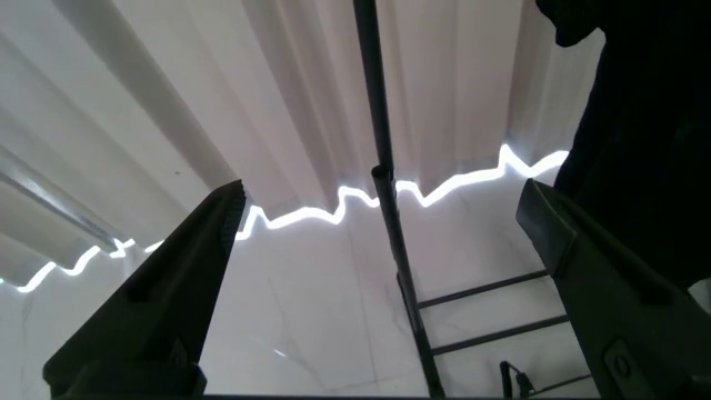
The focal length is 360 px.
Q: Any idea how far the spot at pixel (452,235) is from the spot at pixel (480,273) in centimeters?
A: 14.8cm.
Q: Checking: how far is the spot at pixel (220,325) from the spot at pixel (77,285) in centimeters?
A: 59.8cm.
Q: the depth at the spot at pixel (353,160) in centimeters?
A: 112.1cm.
